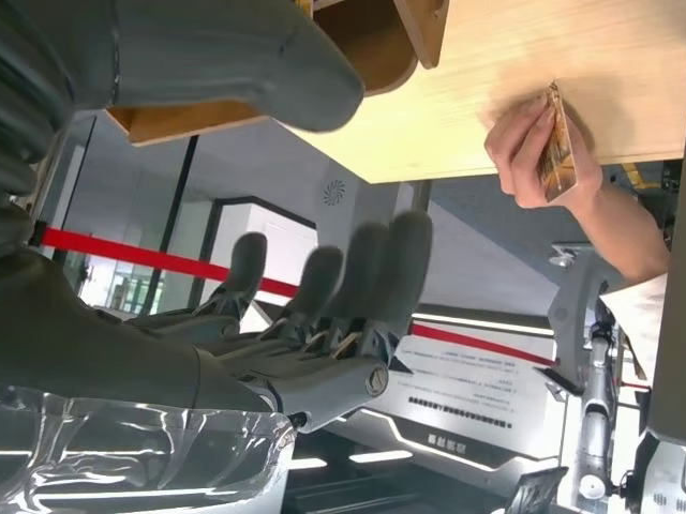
How far off is the point at (656, 201) from whoever took this picture, in millimeters? Digits only. -> 2330
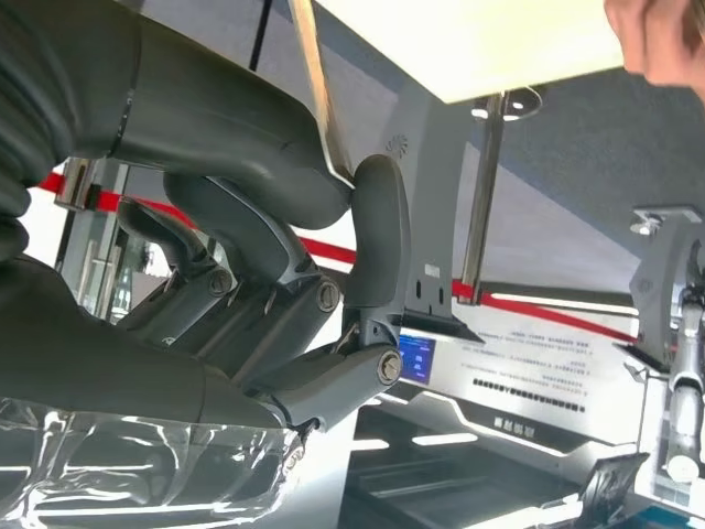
How far off is the point at (701, 285) from whoever took this picture, in millimeters? Digits only. -> 1812
